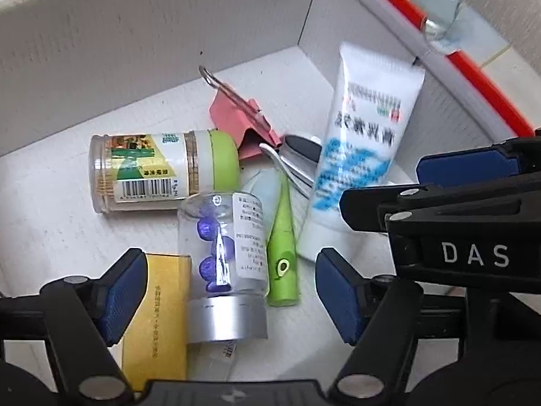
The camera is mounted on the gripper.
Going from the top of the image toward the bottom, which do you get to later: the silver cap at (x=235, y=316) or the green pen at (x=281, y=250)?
the silver cap
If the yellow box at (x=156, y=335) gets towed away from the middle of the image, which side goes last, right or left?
right
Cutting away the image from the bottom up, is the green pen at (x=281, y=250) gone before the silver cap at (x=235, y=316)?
no
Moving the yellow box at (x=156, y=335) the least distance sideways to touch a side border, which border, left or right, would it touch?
left
